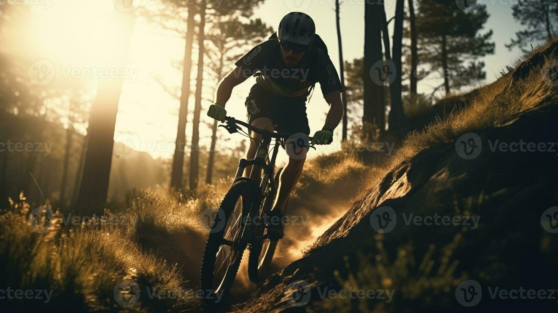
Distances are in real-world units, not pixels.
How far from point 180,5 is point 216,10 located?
8.20 ft

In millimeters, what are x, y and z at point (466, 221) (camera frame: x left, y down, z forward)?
(-1430, 494, 2904)

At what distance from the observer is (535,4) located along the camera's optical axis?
31.3m

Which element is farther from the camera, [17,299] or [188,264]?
[188,264]

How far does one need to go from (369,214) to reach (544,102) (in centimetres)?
204

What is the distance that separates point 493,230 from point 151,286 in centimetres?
325

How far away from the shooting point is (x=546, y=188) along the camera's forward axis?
285cm

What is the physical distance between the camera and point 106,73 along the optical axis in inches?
318

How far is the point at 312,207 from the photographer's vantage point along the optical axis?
9.02m

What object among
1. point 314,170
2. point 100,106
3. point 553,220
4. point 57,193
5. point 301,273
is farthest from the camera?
point 57,193

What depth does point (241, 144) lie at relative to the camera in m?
33.3

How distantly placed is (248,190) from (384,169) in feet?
11.9

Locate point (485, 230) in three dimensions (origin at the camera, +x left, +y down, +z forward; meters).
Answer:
(-1.51, 0.54, 2.80)

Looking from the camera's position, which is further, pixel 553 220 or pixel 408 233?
pixel 408 233

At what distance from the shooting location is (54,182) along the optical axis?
66330mm

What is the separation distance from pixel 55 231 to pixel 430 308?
3.76 metres

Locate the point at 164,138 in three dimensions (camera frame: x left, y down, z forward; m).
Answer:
(7.63, -1.20, 25.49)

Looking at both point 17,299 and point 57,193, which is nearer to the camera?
point 17,299

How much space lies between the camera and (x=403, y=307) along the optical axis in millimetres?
2408

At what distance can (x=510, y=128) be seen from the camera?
361 centimetres

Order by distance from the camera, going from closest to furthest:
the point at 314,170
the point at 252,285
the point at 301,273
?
the point at 301,273 → the point at 252,285 → the point at 314,170

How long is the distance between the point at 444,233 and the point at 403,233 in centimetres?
34

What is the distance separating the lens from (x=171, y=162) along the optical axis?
35.3 m
